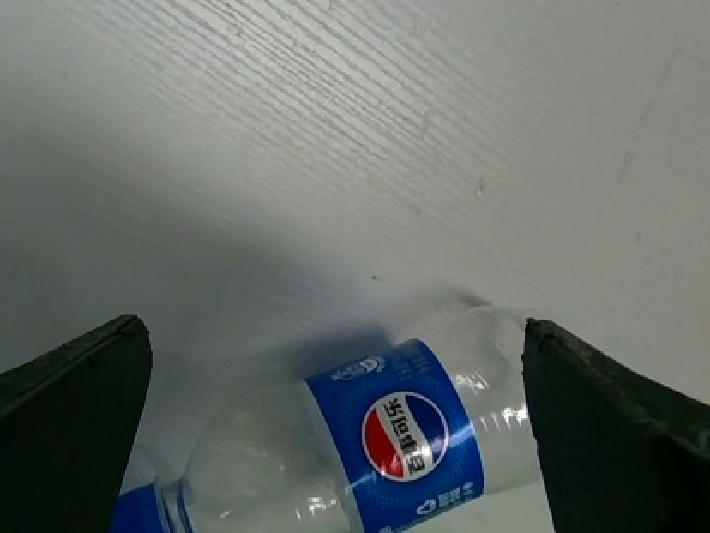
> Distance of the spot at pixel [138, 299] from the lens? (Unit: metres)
0.218 metres
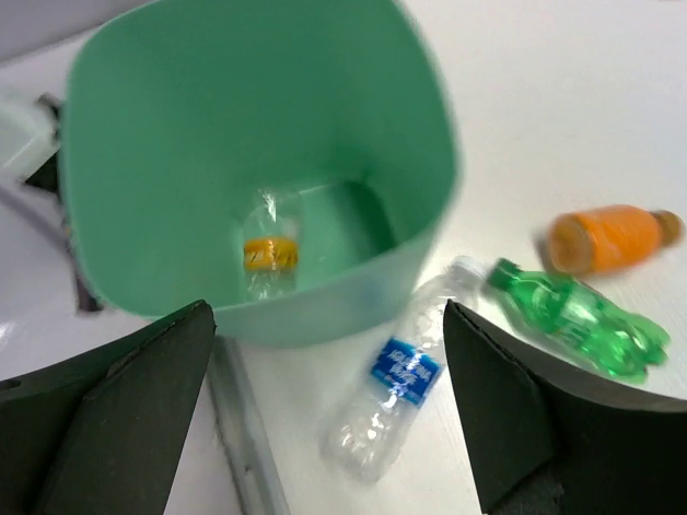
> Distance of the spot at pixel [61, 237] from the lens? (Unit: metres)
0.515 metres
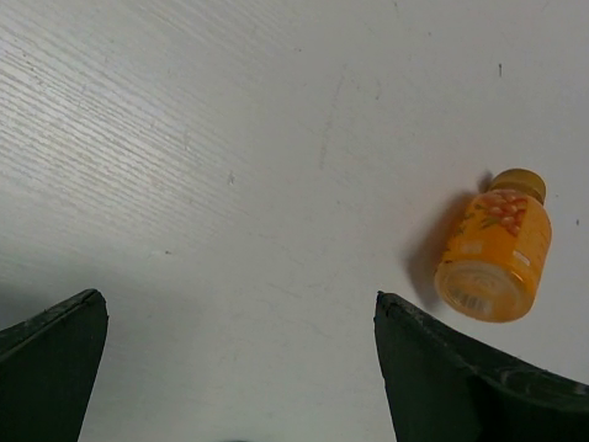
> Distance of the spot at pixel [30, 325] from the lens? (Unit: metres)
0.104 metres
